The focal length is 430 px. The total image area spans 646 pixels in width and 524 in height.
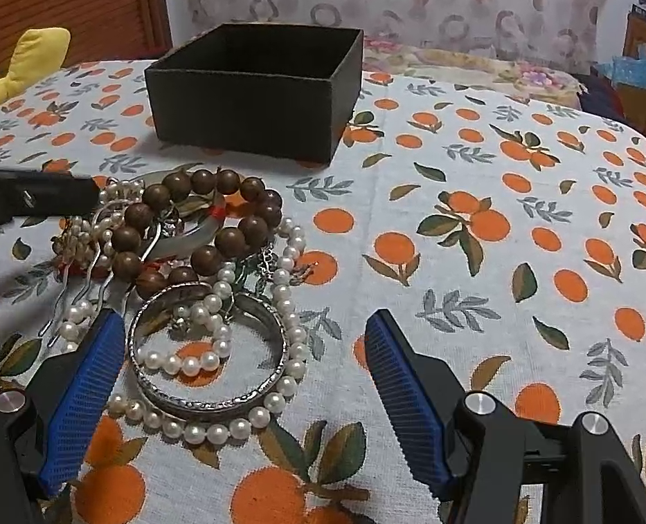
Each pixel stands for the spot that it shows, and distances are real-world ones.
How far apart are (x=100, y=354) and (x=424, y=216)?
182 mm

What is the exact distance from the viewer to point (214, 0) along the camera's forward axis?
193.1 cm

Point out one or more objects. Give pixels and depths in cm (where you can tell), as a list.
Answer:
- wooden bead bracelet (203, 221)
- black box (258, 93): 23.7 cm
- yellow plush toy (26, 66): 49.3 cm
- orange-print tablecloth (559, 228): 22.6 cm
- silver bangle (210, 352)

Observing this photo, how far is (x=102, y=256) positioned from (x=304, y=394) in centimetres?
11.5

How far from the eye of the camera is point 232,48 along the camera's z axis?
1.105ft

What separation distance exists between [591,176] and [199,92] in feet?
0.934

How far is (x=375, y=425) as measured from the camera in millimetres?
147

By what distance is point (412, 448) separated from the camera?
86 millimetres

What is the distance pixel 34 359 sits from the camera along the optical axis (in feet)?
0.499

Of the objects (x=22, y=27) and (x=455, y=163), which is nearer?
(x=455, y=163)

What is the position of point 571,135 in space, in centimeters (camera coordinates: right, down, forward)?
(21.8, -9.8, 31.0)

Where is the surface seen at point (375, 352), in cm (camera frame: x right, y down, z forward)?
(1.5, 2.5, 11.5)

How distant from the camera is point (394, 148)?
0.281 meters

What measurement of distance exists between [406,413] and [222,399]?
0.083 meters

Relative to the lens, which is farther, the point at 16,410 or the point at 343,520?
the point at 343,520

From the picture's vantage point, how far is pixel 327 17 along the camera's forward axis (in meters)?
1.910

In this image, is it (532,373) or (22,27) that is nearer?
(532,373)

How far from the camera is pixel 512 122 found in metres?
0.320
